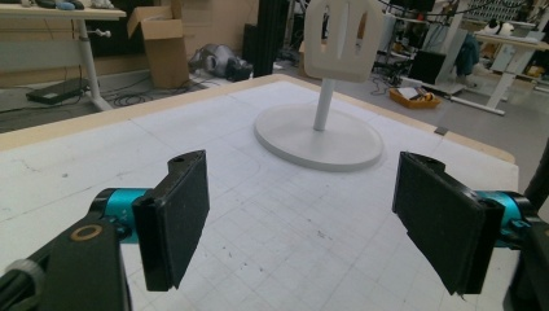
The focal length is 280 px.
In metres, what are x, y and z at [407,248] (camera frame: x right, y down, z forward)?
(0.132, 0.092, 0.279)

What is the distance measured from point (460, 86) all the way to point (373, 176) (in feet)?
13.507

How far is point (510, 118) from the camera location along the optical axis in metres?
2.996

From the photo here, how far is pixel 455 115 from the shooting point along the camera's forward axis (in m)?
2.843

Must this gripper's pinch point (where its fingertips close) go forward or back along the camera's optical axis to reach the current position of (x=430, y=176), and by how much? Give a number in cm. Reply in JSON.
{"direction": "back", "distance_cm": 3.0}

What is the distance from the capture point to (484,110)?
313.6cm

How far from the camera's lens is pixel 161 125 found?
0.436 m

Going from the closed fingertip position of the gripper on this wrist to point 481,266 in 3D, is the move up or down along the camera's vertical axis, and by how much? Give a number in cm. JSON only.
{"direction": "down", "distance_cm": 1.9}

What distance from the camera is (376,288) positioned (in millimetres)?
236

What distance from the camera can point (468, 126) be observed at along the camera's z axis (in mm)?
2623

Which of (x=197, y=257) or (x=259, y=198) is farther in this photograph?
(x=259, y=198)

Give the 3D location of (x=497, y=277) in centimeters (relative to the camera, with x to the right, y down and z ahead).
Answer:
(20.9, 11.5, 26.2)

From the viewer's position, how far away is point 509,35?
3182mm

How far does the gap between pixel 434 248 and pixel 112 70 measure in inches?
108.80

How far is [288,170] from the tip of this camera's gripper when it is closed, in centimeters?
25.9

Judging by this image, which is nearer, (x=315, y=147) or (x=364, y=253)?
(x=364, y=253)

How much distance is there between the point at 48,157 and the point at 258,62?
4.495 ft

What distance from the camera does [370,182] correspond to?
14.70 inches

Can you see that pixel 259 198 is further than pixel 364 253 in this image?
Yes

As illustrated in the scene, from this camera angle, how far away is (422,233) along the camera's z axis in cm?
8.7

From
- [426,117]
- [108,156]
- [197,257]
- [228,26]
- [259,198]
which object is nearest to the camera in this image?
[197,257]

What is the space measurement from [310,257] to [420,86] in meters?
3.627

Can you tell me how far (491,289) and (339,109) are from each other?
406 mm

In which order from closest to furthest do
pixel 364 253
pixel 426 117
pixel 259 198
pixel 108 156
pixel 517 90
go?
pixel 364 253, pixel 259 198, pixel 108 156, pixel 426 117, pixel 517 90

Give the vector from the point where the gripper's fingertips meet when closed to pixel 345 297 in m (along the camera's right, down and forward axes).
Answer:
(0.047, 0.107, 0.112)

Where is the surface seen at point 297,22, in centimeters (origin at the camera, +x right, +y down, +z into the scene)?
(29.8, -175.9, 370.7)

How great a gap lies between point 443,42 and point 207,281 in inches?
168.74
